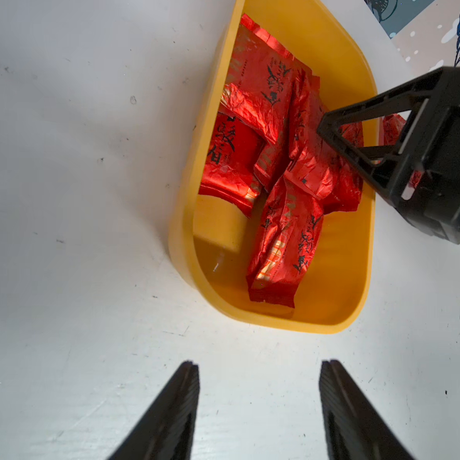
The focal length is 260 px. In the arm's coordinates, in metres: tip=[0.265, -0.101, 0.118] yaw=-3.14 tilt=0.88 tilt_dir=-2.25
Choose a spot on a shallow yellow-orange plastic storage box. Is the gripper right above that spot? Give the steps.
Shallow yellow-orange plastic storage box: at (210, 232)
Spot straight below the gripper: (167, 324)
Gap right in the picture ≈ 0.028 m
Gap up in the picture ≈ 0.062 m
Picture right, in the arm's axes = (cos(yaw), sin(yaw)) = (cos(-3.14), sin(-3.14)) = (-1.000, -0.002)
Picture up, in the arm's axes = (-sin(yaw), cos(yaw)) = (0.002, -1.000)
Move = gap right * picture right + gap up * picture up = 0.028 * (-1.000, -0.002) + 0.062 * (0.002, -1.000) = (-0.028, -0.062) m
Target = tip + move = (0.265, -0.101) + (-0.028, -0.062) = (0.237, -0.163) m
Distance to move = sqrt((-0.028)^2 + (-0.062)^2) = 0.068 m
Lined up (within 0.02 m)? 0.068 >= 0.02, so no
